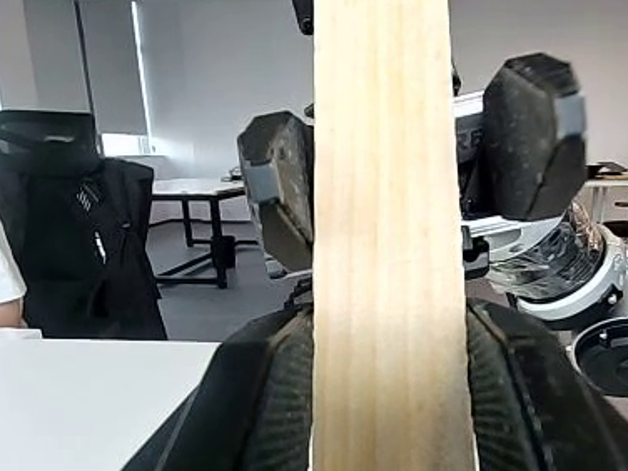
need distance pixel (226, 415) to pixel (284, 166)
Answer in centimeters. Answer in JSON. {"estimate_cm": 6.9}
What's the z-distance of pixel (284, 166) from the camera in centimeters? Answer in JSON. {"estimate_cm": 12.0}
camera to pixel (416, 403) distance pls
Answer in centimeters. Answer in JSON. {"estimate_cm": 8.6}
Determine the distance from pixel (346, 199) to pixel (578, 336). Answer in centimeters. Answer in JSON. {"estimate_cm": 24.9}
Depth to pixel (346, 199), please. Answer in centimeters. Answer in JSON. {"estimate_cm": 10.2}
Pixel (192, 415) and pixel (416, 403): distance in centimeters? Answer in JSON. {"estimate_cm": 4.1}
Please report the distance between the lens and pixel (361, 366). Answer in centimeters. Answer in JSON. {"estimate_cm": 9.0}
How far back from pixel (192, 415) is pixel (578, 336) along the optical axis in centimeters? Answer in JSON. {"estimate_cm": 22.3}
